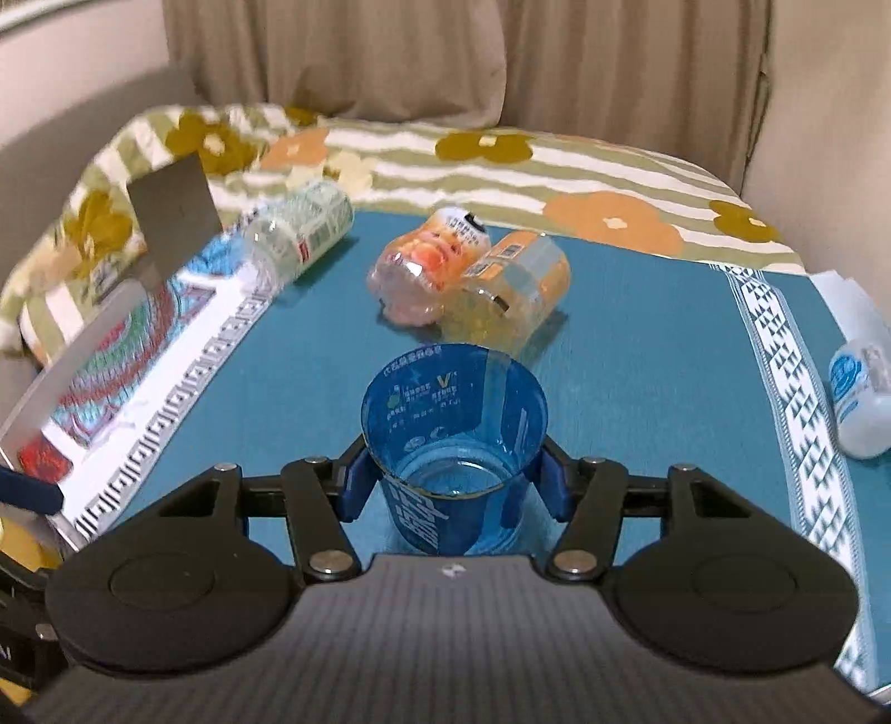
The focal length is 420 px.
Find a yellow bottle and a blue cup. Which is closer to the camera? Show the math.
Yellow bottle: pixel (508, 292), depth ≈ 23.2 cm
Blue cup: pixel (453, 418), depth ≈ 15.5 cm
Comparison: 15.5 < 23.2
Closer: blue cup
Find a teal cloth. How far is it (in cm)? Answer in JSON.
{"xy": [647, 368], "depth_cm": 24.8}
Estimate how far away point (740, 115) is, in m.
0.92
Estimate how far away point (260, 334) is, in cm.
27.1
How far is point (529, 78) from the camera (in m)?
1.11
